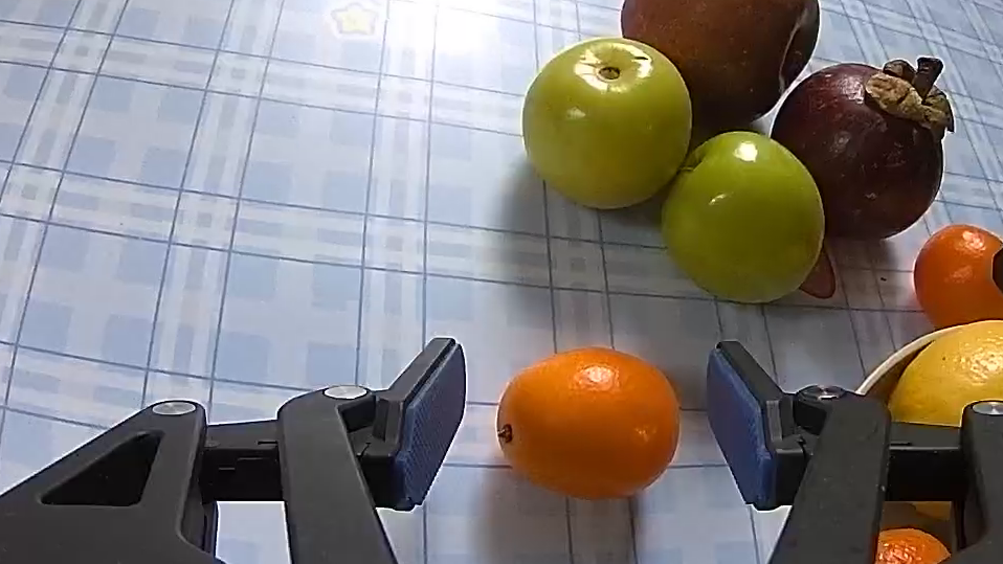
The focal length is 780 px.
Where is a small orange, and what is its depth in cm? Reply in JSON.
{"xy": [908, 558], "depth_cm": 15.0}
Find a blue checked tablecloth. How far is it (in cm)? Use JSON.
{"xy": [128, 50], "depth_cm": 19.0}
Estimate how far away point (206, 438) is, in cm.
8.3
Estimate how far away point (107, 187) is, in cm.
16.7
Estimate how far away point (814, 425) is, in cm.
9.6
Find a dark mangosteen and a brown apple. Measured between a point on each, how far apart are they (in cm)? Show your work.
Dark mangosteen: at (861, 150), depth ≈ 21.4 cm
Brown apple: at (721, 26), depth ≈ 21.7 cm
Gap in the image plane ≈ 5.3 cm
Depth gap = 21.7 − 21.4 = 0.3 cm
Straight-line distance = √(gap in the image plane² + depth gap²) = √(5.3² + 0.3²) = 5.3 cm
